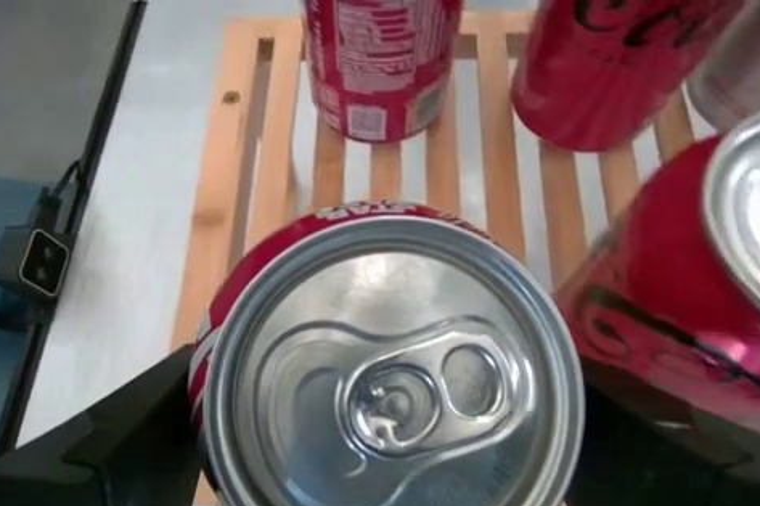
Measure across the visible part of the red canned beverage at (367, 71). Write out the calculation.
Physical span ≈ 5.7 cm
Opposite edges: (310, 71), (449, 71)
Span in pixels = 449 - 310 = 139 px
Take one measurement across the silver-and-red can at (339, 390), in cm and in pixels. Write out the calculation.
Physical span ≈ 6.1 cm
Opposite edges: (190, 390), (580, 390)
Span in pixels = 580 - 190 = 390 px
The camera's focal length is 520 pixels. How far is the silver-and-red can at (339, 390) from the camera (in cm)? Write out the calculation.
Depth = focal length · physical span / span in pixels = 520 · 6.1 / 390 = 8.1 cm
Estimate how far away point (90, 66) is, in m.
1.38
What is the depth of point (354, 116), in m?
0.23
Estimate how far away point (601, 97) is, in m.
0.20
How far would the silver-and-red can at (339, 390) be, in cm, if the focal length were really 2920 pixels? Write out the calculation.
Depth = focal length · physical span / span in pixels = 2920 · 6.1 / 390 = 45.7 cm
